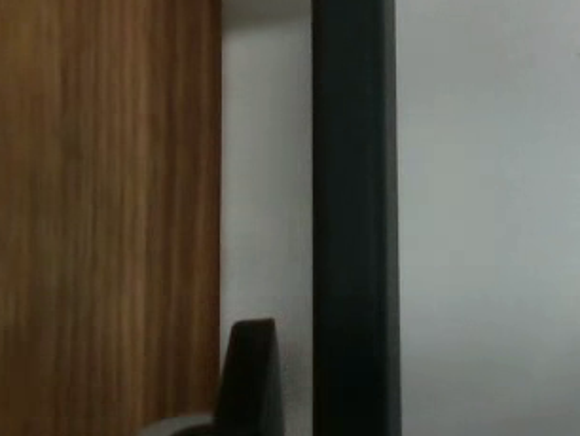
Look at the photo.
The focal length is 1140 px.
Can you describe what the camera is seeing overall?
This is a blurry close-up made up mostly of vertical bands. A wood-look surface is on the left, followed by a narrow pale strip, a black bar and a wide plain grey area on the right. A dark tapered piece, probably part of the gripper, pokes in at the bottom.
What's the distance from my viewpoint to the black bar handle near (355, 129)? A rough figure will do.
Around 21 cm
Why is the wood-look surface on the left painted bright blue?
It isn't blue; it's brown.
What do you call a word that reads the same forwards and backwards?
A palindrome
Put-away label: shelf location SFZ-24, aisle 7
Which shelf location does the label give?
SFZ-24
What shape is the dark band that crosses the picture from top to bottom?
It is a long, straight strip with parallel sides.
